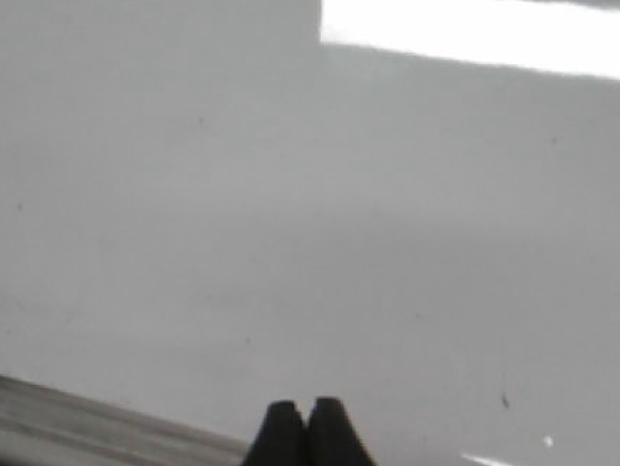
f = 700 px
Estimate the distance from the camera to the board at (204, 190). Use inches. 7.5 inches
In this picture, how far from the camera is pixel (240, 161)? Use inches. 7.6 inches
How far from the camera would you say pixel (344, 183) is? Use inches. 7.4 inches
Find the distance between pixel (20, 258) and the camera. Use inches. 7.7 inches
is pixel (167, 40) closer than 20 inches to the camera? yes
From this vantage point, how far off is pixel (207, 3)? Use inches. 7.9 inches
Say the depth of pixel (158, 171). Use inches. 7.6 inches
